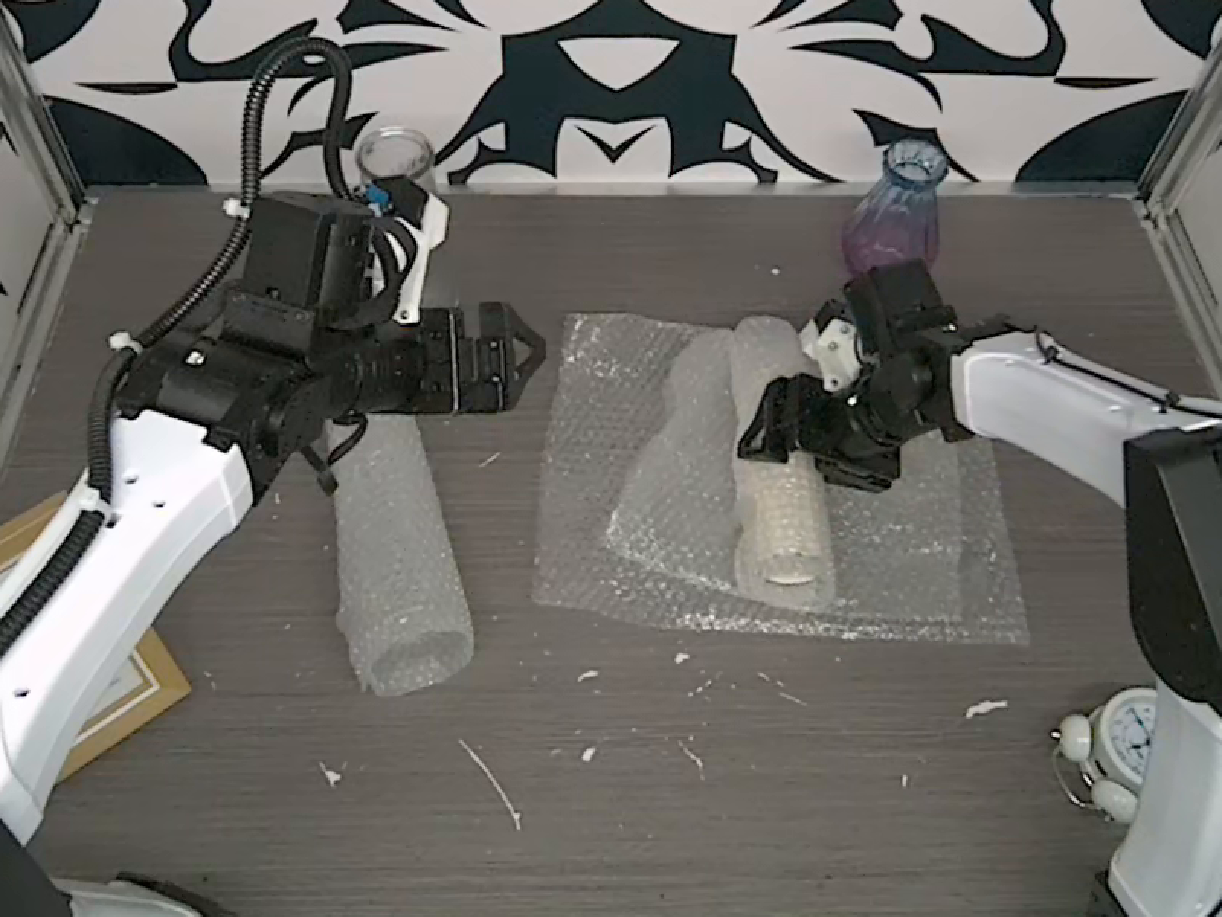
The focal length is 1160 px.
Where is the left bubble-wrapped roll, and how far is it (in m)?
(397, 571), 0.862 m
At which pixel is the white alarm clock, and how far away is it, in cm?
(1086, 745), 83.0 cm
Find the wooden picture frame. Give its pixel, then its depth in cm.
(145, 688), 86.4 cm
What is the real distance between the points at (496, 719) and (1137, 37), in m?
0.879
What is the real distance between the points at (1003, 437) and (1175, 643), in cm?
17.4
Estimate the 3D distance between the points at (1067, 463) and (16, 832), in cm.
53.8
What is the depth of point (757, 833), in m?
0.835
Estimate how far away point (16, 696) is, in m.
0.436
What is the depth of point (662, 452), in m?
0.976
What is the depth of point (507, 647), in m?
0.914
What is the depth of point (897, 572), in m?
0.942
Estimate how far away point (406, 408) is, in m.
0.704
